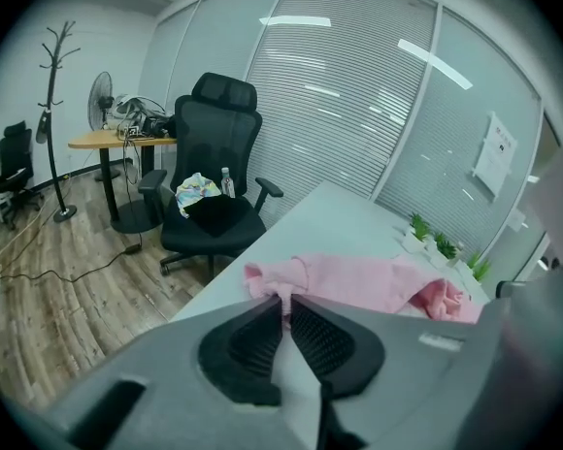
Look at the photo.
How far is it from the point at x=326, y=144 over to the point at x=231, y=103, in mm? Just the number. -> 601
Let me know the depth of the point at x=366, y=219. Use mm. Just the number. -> 434
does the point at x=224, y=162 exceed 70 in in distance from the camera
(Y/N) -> N
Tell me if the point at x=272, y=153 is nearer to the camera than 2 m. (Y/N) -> Y
